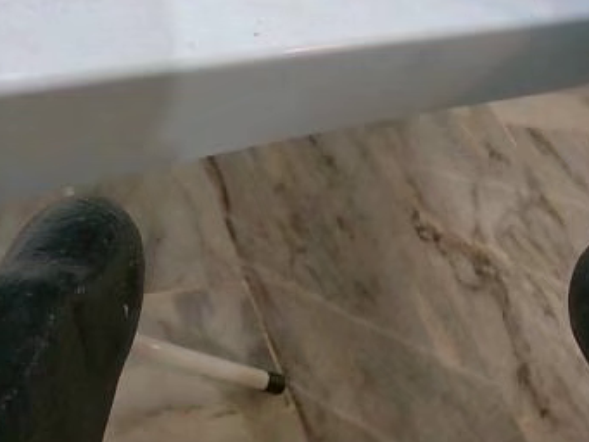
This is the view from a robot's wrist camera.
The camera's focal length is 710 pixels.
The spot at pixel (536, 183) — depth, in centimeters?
123.3 cm.
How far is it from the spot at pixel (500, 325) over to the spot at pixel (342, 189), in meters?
0.316 m.
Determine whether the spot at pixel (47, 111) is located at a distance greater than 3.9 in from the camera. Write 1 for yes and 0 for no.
1
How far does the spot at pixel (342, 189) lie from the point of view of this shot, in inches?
43.3 in.
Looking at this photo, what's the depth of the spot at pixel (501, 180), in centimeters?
121.2 cm.
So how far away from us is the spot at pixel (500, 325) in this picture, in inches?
41.1 in.
